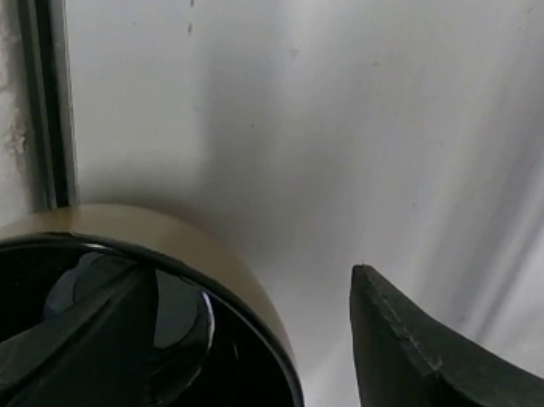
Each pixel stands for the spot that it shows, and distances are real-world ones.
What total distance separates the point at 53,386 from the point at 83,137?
0.369ft

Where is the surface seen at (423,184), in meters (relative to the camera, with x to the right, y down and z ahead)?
(0.044, -0.006, 0.179)

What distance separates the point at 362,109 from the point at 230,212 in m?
0.055

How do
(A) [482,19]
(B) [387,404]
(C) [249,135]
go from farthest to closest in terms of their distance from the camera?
(C) [249,135] > (A) [482,19] > (B) [387,404]

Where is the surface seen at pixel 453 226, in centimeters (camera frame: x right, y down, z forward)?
(5.6, 0.7, 18.8)

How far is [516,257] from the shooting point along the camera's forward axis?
193mm

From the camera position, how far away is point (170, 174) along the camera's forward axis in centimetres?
18.7

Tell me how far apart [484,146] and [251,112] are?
66 millimetres

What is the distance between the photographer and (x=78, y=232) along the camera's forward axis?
0.466 feet

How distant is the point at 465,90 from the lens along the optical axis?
160mm

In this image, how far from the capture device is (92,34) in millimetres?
160

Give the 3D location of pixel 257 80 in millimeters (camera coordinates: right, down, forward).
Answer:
(-4, -33, 164)

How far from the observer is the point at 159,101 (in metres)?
0.171

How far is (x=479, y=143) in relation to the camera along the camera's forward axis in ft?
0.554

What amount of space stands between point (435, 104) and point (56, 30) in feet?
0.336

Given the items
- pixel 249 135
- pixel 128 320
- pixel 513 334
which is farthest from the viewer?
pixel 513 334

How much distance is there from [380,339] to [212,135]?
0.299 ft

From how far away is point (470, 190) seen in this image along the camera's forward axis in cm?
17.9

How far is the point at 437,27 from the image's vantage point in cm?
15.0

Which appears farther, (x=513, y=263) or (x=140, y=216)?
(x=513, y=263)

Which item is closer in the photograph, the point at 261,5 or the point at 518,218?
the point at 261,5

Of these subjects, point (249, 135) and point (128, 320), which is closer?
point (128, 320)

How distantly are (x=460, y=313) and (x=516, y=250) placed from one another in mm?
33
